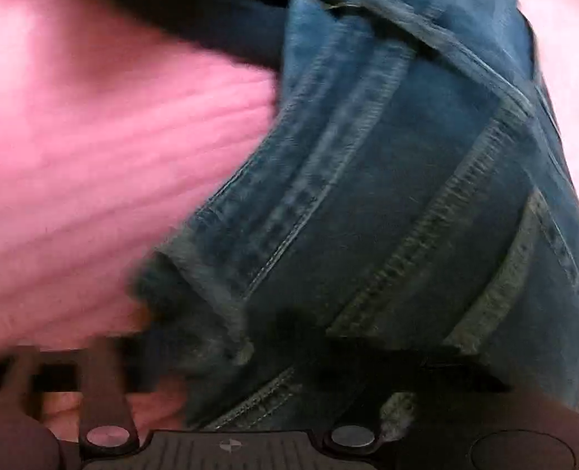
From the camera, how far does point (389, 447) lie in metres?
0.058

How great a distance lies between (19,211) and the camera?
13.7cm

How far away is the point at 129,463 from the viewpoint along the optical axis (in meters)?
0.050

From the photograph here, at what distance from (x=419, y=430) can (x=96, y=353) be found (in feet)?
0.227

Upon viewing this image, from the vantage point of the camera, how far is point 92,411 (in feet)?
0.199

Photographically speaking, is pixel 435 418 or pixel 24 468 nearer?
pixel 24 468

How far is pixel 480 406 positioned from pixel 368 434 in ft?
0.072

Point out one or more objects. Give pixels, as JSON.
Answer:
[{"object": "jeans", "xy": [398, 188]}]

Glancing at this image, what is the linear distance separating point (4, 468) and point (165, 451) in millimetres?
25

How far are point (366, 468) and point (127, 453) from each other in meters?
0.036

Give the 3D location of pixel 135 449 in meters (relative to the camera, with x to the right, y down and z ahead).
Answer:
(-0.023, 0.034, 0.055)

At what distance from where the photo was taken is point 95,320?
5.46 inches

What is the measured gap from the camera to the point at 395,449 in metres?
0.057

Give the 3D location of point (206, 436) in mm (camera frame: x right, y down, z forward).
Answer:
(-12, 32, 59)

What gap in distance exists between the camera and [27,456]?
4.4 cm

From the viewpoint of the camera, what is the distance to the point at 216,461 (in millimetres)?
53
